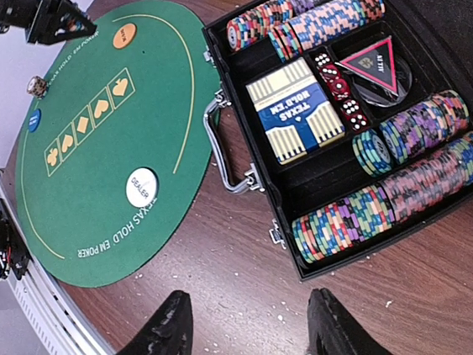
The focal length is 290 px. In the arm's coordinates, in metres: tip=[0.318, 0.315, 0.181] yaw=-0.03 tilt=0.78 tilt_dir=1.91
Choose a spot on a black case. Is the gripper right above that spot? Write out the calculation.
Black case: pixel (445, 23)
Going straight down, the gripper lands at: (305, 267)
Error right in the image ≈ 0.155 m
Error up in the image ≈ 0.194 m
Image right, in the arm's axes = (cos(yaw), sin(yaw)) = (cos(-0.03), sin(-0.03)) = (1.000, -0.030)
Image up, in the arm's axes = (-sin(yaw), cos(yaw)) = (0.030, 1.000)
Move = error right · image right + error up · image up = 0.155 · (1.000, -0.030) + 0.194 · (0.030, 1.000) = (0.161, 0.189) m
Target = tip + move = (0.318, 0.315) + (0.161, 0.189) = (0.479, 0.504) m
Distance to move = √(0.161² + 0.189²) = 0.248 m
Lined up (within 0.02 m)? 0.248 ≥ 0.02, so no
